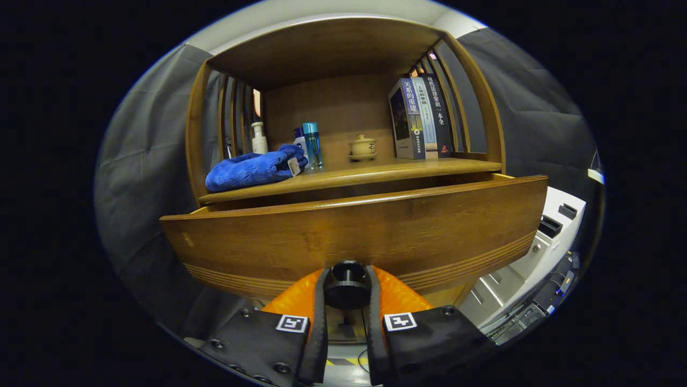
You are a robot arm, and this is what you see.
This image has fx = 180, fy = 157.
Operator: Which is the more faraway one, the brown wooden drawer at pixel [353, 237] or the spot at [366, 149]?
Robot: spot at [366, 149]
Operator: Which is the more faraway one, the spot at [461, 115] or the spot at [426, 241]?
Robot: spot at [461, 115]
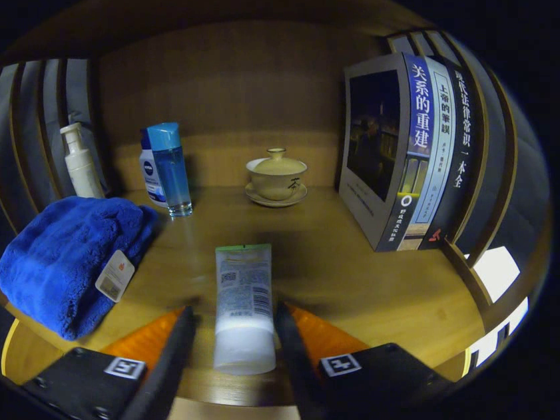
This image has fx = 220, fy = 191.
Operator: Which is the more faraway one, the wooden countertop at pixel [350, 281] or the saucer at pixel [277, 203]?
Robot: saucer
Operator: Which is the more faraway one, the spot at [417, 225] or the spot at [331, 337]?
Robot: spot at [417, 225]
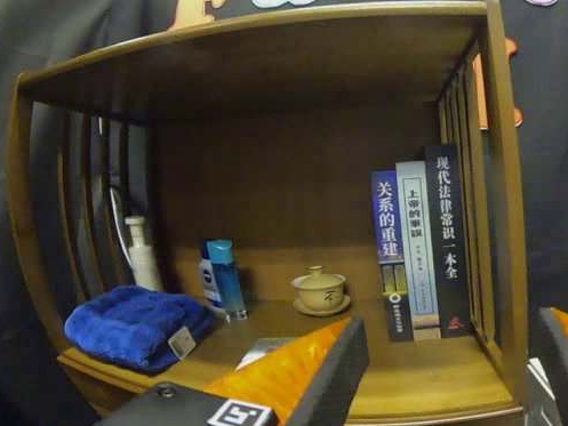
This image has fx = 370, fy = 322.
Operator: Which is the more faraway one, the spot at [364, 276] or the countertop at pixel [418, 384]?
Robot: spot at [364, 276]
